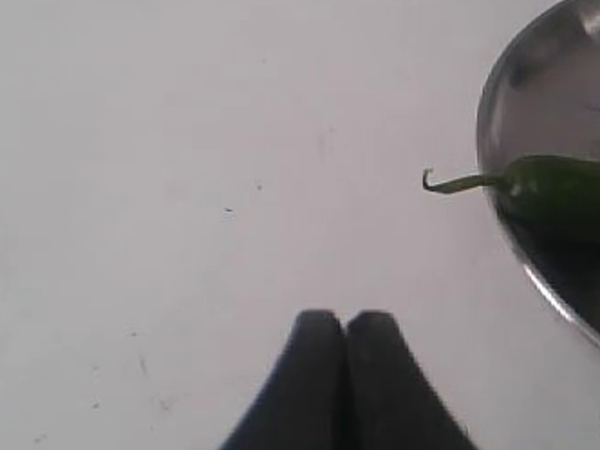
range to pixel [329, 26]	15.7 inches
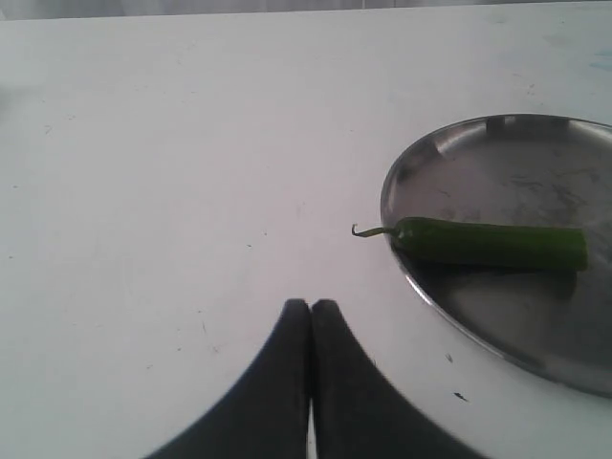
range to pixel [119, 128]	17.1 inches
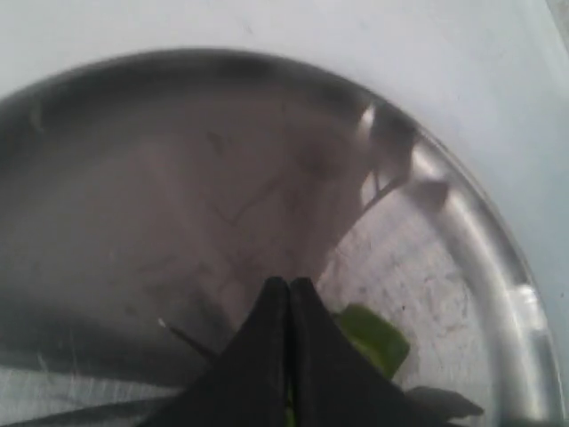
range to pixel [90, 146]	6.0 inches
